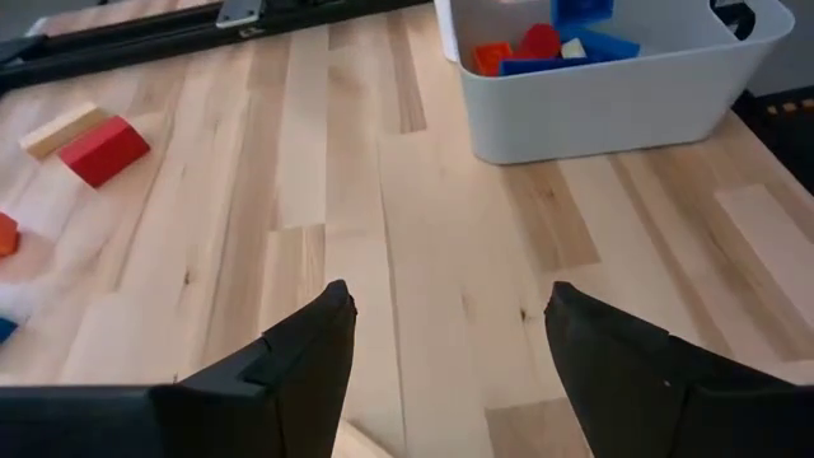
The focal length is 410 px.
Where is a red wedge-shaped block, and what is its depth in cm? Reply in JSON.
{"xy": [111, 145], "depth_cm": 36.1}
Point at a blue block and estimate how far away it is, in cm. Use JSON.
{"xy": [606, 48], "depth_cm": 32.0}
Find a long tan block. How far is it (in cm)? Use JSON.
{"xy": [85, 116], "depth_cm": 41.2}
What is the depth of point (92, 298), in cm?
29.5
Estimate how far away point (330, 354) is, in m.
0.082
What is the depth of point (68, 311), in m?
0.292
